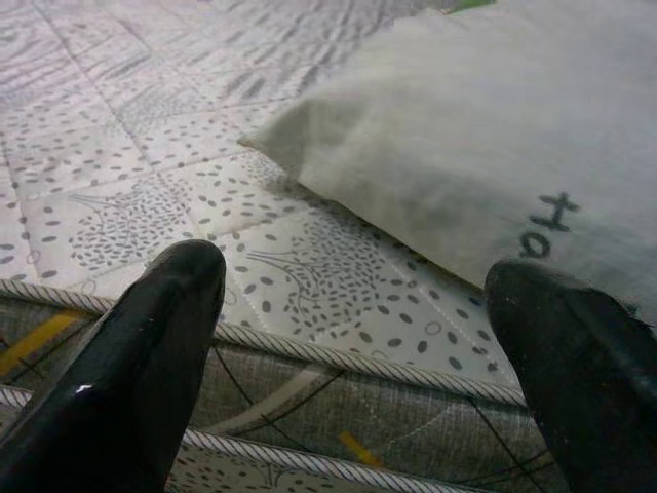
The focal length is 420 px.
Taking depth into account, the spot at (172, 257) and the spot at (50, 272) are 219mm apart.
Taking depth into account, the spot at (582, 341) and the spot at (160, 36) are 721mm apart.
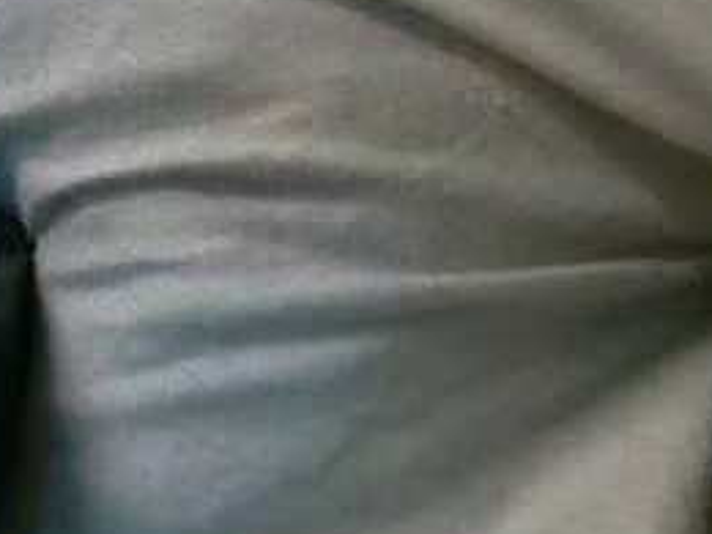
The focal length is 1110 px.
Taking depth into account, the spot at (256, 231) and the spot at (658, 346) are 36mm apart.
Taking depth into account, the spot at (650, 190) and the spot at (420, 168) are 19mm apart.
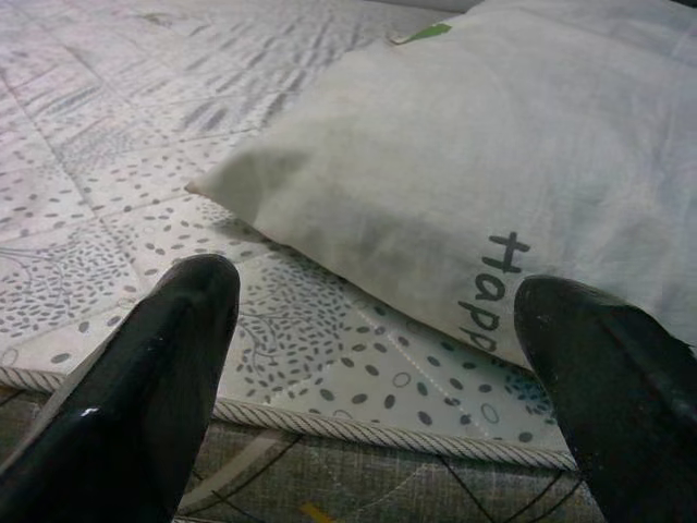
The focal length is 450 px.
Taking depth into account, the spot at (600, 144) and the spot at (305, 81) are 535mm apart.
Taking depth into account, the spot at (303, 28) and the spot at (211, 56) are 303mm apart.
